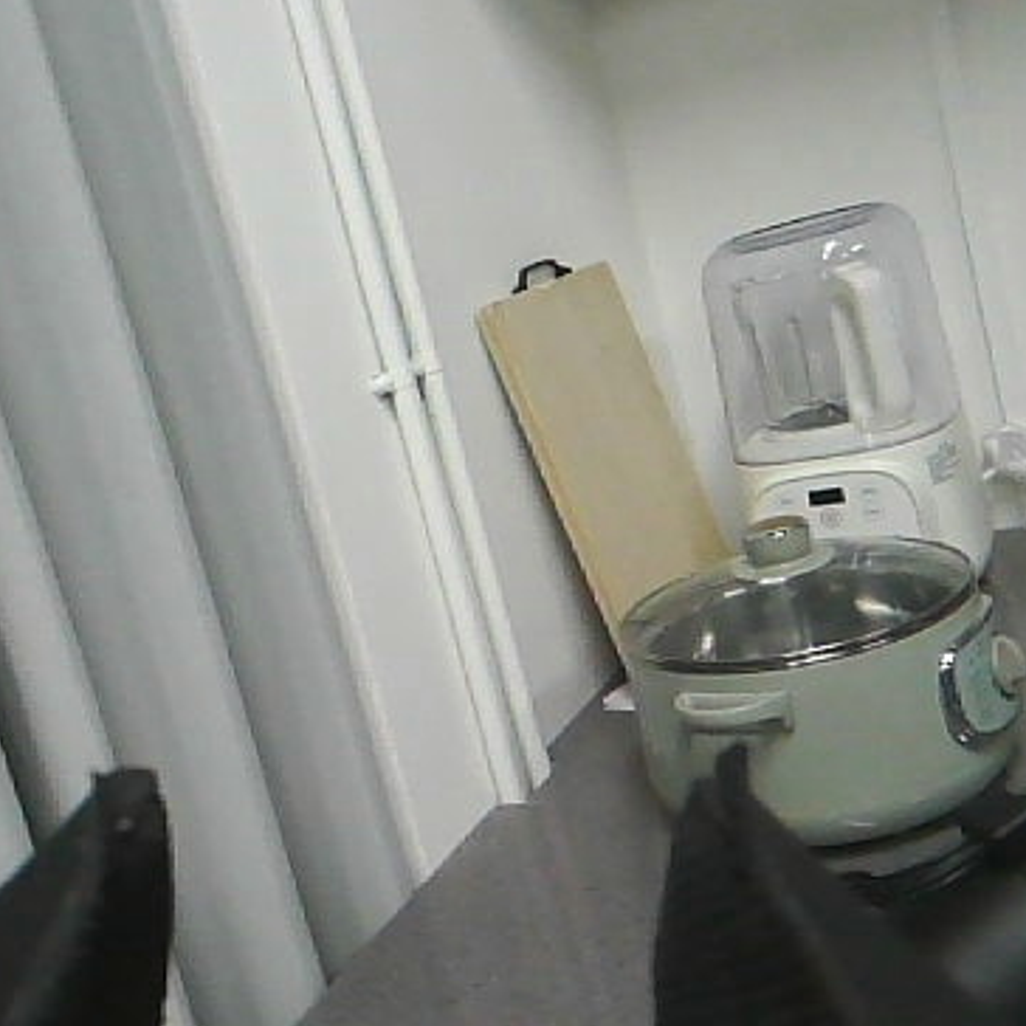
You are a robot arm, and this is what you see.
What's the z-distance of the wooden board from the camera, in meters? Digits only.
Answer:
1.3
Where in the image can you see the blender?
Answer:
(832,390)
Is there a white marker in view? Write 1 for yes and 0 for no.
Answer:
0
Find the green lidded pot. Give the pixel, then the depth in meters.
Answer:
(816,672), 0.9 m
